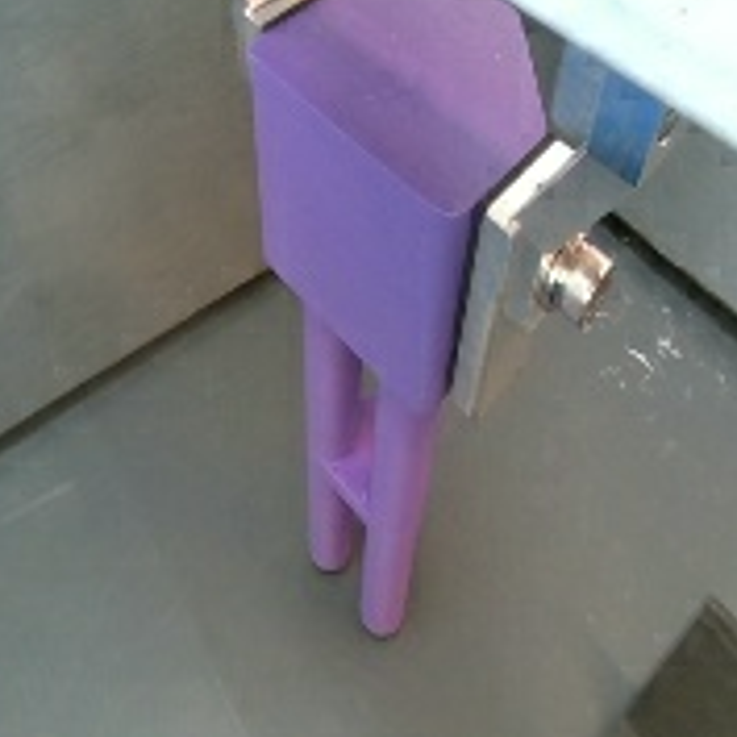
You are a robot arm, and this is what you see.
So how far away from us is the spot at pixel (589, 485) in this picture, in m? 0.264
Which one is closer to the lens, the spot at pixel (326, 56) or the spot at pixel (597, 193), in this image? spot at pixel (597, 193)
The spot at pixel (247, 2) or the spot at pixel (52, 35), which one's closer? spot at pixel (247, 2)
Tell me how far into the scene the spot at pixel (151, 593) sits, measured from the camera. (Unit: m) 0.236
